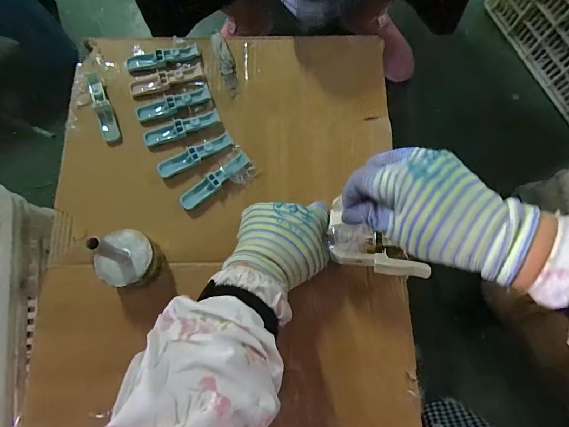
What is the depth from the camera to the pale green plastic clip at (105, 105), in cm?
45.6
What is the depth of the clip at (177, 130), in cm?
44.7
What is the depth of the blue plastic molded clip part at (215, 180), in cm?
42.9
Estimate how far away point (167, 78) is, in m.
0.459
